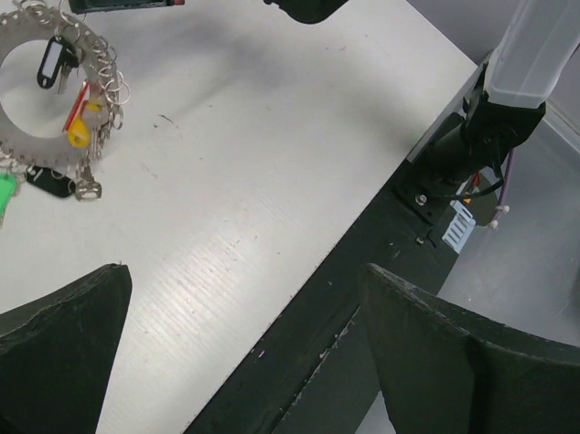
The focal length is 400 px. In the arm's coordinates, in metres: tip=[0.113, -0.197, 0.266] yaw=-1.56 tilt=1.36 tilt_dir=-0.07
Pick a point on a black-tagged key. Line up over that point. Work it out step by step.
Black-tagged key: pixel (42, 177)
Going straight down, the gripper lands at: (156, 358)
Error right in the image ≈ -0.120 m
Error up in the image ≈ 0.150 m
Image right, in the arm's axes = (cos(yaw), sin(yaw)) = (cos(-1.56), sin(-1.56)) = (0.011, -1.000)
Image up, in the arm's axes = (-sin(yaw), cos(yaw)) = (1.000, 0.011)
Move = error right × image right + error up × image up = -0.120 × (0.011, -1.000) + 0.150 × (1.000, 0.011) = (0.149, 0.122) m
Target = tip + move = (0.113, -0.197) + (0.149, 0.122) = (0.262, -0.075) m
Distance to move = √(0.149² + 0.122²) = 0.193 m
Lined up already (within 0.02 m)? 0.193 ≥ 0.02, so no
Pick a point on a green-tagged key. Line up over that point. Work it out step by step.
Green-tagged key: pixel (2, 186)
Going straight down, the gripper lands at: (156, 358)
Error right in the image ≈ -0.151 m
Error up in the image ≈ 0.134 m
Image right, in the arm's axes = (cos(yaw), sin(yaw)) = (cos(-1.56), sin(-1.56)) = (0.011, -1.000)
Image up, in the arm's axes = (-sin(yaw), cos(yaw)) = (1.000, 0.011)
Move = error right × image right + error up × image up = -0.151 × (0.011, -1.000) + 0.134 × (1.000, 0.011) = (0.132, 0.152) m
Target = tip + move = (0.113, -0.197) + (0.132, 0.152) = (0.245, -0.045) m
Distance to move = √(0.132² + 0.152²) = 0.201 m
Lined up already (within 0.02 m)? 0.201 ≥ 0.02, so no
